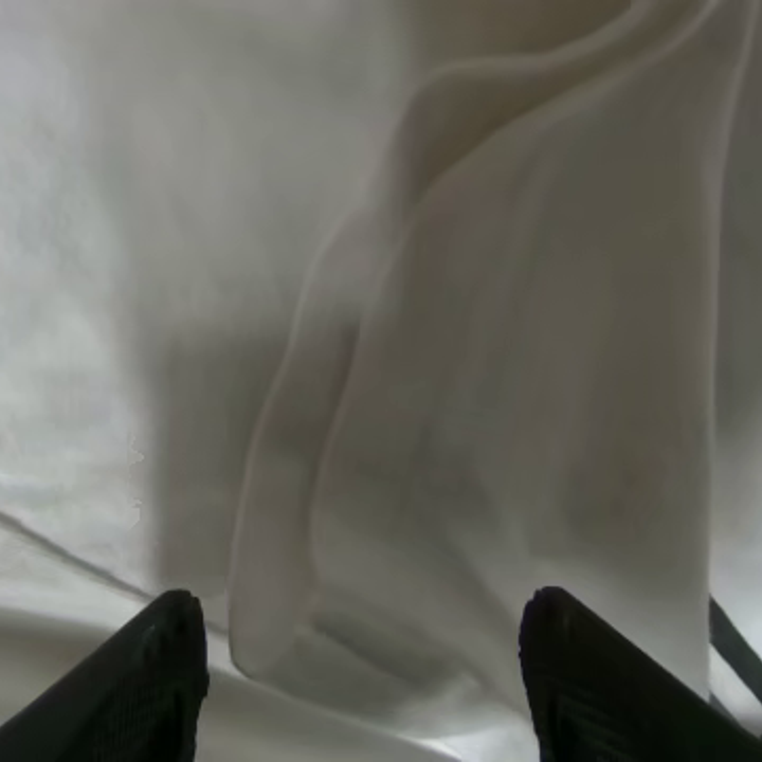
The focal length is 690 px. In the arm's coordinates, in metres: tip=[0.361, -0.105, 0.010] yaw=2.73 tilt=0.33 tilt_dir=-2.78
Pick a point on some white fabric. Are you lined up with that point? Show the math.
White fabric: at (255, 303)
Spot straight below the gripper: (343, 585)
Error right in the picture: about -0.011 m
Error up in the picture: about 0.043 m
Picture right, in the arm's axes = (cos(yaw), sin(yaw)) = (cos(2.73), sin(2.73)) = (-0.916, 0.400)
Picture up, in the arm's axes = (-sin(yaw), cos(yaw)) = (-0.400, -0.916)
Move = error right * picture right + error up * picture up = -0.011 * (-0.916, 0.400) + 0.043 * (-0.400, -0.916) = (-0.007, -0.044) m
Goal = tip + move = (0.361, -0.105) + (-0.007, -0.044) = (0.354, -0.149) m
Length of the move = sqrt((-0.007)^2 + (-0.044)^2) = 0.045 m
Lined up (within 0.02 m)? 0.045 >= 0.02, so no
